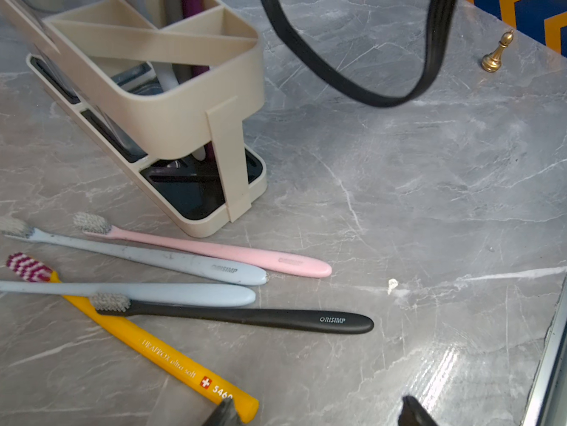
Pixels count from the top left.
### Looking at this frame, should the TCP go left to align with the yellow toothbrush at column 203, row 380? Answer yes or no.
Yes.

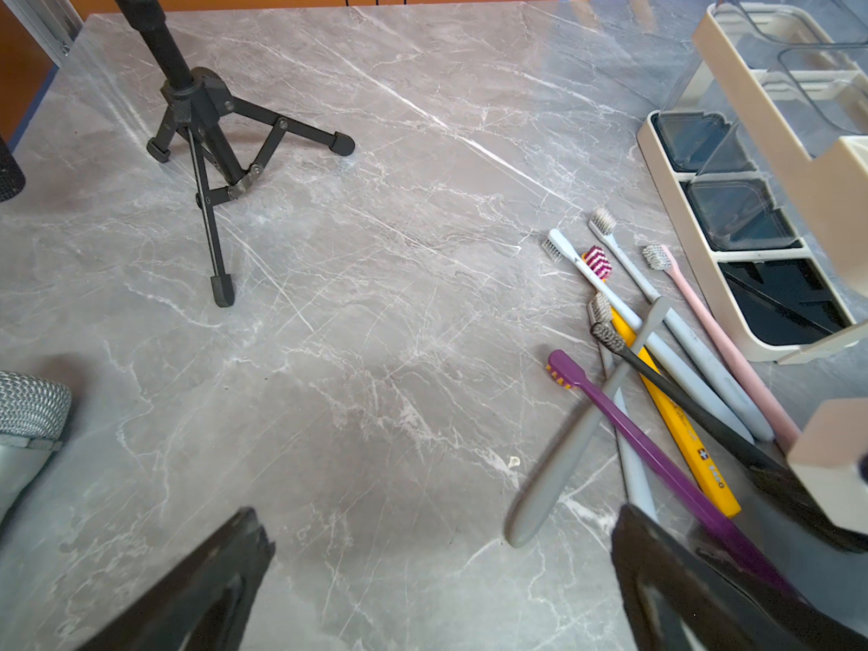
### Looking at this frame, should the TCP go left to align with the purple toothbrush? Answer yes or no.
No.

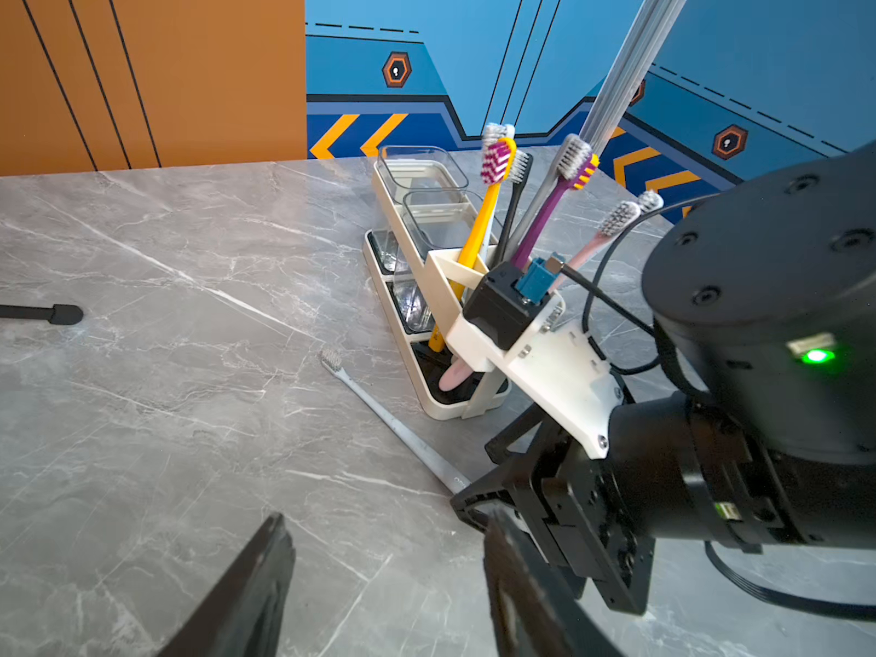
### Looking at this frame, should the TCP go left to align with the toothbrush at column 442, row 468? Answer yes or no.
No.

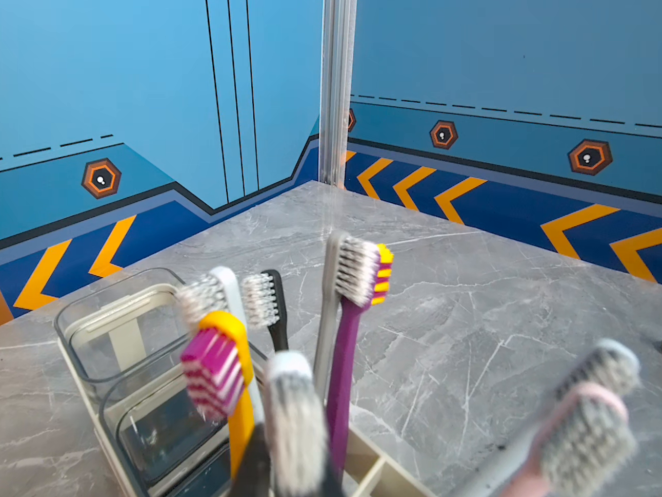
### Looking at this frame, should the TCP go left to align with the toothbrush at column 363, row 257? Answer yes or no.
No.

